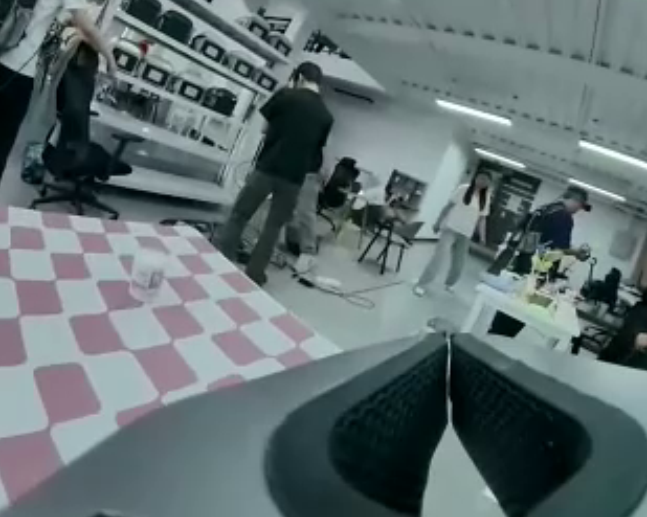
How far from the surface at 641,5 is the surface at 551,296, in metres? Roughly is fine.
2.07 m
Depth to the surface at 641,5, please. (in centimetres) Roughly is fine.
88 cm
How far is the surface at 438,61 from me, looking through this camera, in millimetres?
3494 mm
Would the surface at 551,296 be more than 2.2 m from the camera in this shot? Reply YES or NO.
NO
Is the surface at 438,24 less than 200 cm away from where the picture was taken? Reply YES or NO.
NO
